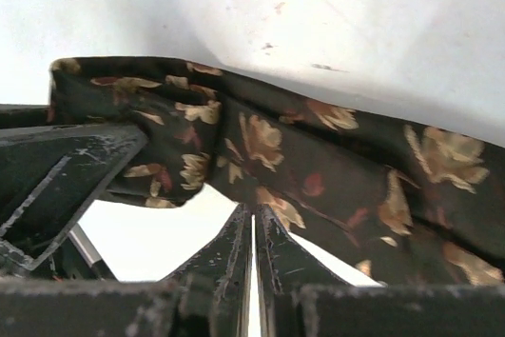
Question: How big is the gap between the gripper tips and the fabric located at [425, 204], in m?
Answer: My estimate: 0.067 m.

